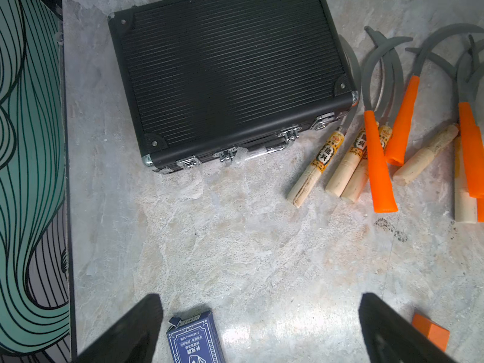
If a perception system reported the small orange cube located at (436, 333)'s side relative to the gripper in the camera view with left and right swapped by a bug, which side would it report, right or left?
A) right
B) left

B

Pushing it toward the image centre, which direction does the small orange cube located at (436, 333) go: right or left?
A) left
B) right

A

